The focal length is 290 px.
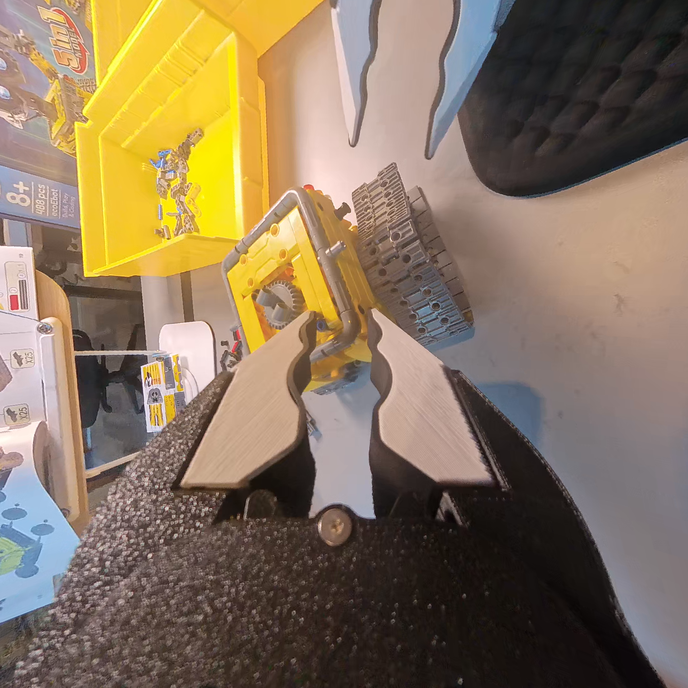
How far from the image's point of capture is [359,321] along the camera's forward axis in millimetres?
144

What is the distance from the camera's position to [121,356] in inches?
90.90

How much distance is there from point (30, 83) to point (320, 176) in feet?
1.37

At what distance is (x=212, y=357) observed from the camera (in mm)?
412

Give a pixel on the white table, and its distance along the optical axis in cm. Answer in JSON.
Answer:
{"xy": [558, 335], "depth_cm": 18.7}

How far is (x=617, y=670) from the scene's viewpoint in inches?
1.59

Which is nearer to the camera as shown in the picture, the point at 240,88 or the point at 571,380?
the point at 571,380

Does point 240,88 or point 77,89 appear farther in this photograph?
point 77,89

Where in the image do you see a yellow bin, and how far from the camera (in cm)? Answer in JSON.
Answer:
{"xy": [253, 149], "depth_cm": 29.2}

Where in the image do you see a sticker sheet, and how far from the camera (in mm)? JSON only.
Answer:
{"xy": [163, 394], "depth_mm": 500}

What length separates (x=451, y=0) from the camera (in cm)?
21.3

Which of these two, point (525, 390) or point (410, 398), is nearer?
point (410, 398)

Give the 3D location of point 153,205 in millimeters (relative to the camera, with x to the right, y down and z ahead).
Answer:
(-312, -227, 472)

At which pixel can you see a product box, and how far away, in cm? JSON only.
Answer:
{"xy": [37, 111], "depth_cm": 38.1}

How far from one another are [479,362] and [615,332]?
77mm

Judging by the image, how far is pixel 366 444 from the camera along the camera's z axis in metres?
0.28

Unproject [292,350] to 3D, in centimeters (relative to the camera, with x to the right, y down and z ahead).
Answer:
(-1.9, 0.2, 10.5)

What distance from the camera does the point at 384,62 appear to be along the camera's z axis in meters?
0.25

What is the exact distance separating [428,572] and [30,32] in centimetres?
65.9

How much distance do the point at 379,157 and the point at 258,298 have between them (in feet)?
0.59

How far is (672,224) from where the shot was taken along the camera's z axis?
0.512 ft

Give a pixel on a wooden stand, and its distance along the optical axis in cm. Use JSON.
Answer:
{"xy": [60, 307], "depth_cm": 32.2}
